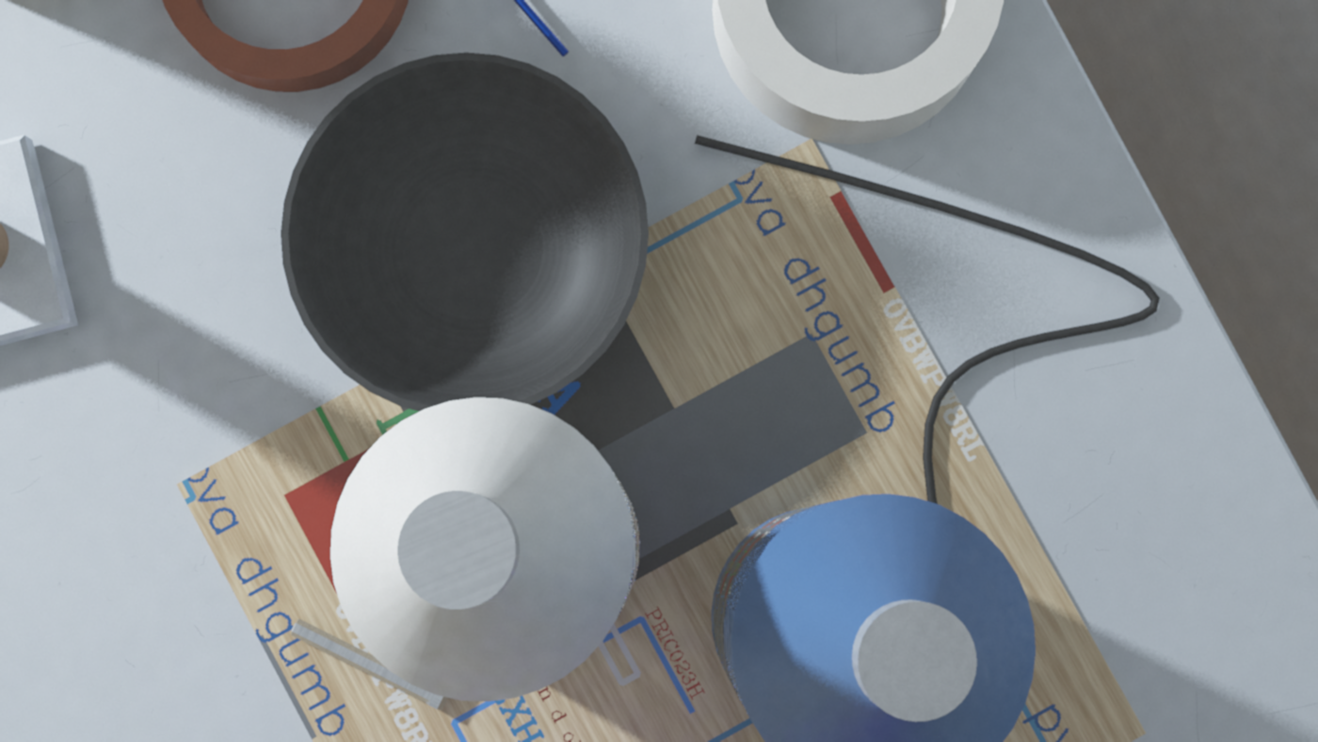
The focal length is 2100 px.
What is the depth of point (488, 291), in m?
0.845
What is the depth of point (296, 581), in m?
0.839
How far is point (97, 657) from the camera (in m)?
0.838
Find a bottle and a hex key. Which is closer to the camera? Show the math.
Bottle: at (483, 549), depth ≈ 53.1 cm
Hex key: at (361, 661), depth ≈ 83.0 cm
Compare the depths: 53.1 < 83.0
Closer to the camera: bottle
